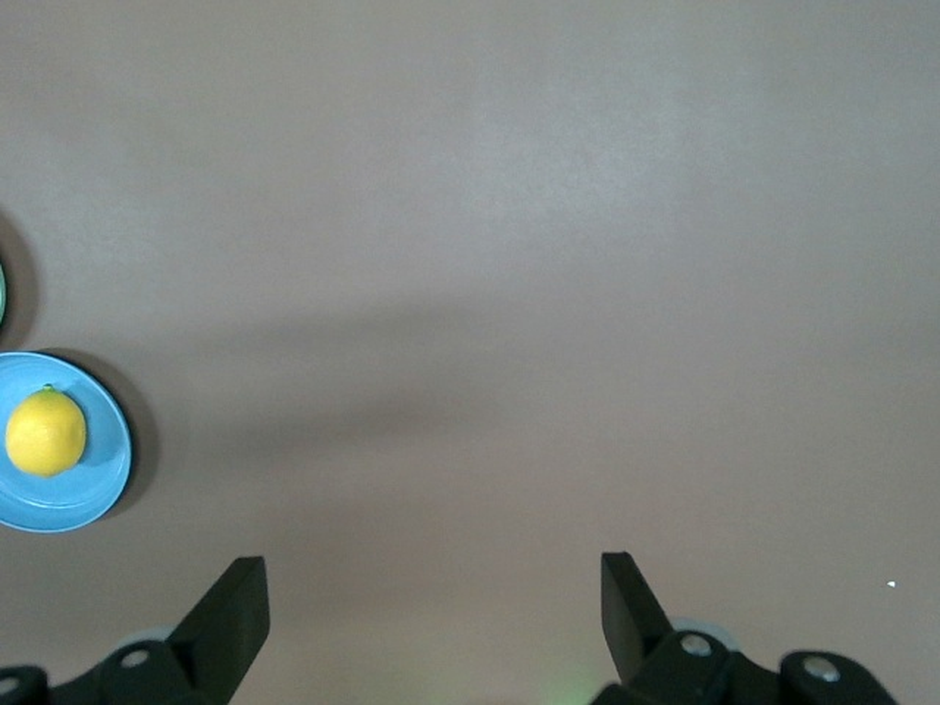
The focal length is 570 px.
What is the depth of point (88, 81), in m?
0.535
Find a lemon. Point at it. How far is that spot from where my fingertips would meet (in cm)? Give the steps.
Where the fingertips would meet: pixel (436, 561), depth: about 16.4 cm
Lemon: pixel (44, 432), depth: about 55.0 cm
Ahead = object depth - fingertip depth = 55.0 - 16.4 = 38.6 cm
Right of the fingertips: about -40.9 cm
Down from the fingertips: about 1.6 cm
Straight-line distance = sqrt(ahead^2 + right^2 + down^2) = sqrt(38.6^2 + (-40.9)^2 + 1.6^2) = 56.3 cm
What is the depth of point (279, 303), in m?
0.578
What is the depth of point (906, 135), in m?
0.541
